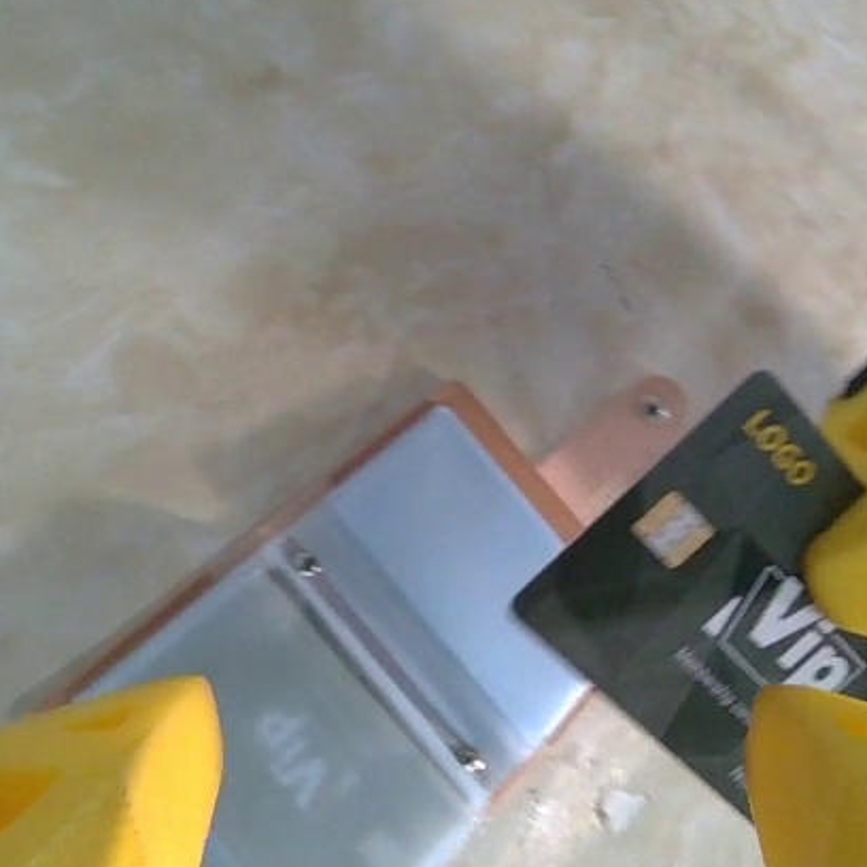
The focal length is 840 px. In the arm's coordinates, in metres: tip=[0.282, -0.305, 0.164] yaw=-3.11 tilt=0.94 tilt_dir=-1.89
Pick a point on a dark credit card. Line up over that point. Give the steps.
Dark credit card: at (704, 583)
Going straight down, the gripper lands at: (248, 749)
Error right in the picture: about 0.046 m
Error up in the picture: about 0.023 m
Picture right, in the arm's axes = (cos(yaw), sin(yaw)) = (cos(-3.11), sin(-3.11)) = (-1.000, -0.032)
Picture up, in the arm's axes = (-sin(yaw), cos(yaw)) = (0.032, -1.000)
Move = error right * picture right + error up * picture up = 0.046 * (-1.000, -0.032) + 0.023 * (0.032, -1.000) = (-0.045, -0.024) m
New position = tip + move = (0.282, -0.305) + (-0.045, -0.024) = (0.237, -0.329) m
Distance to move = sqrt((-0.045)^2 + (-0.024)^2) = 0.051 m
Lined up before the move (within 0.02 m)? 0.051 >= 0.02, so no
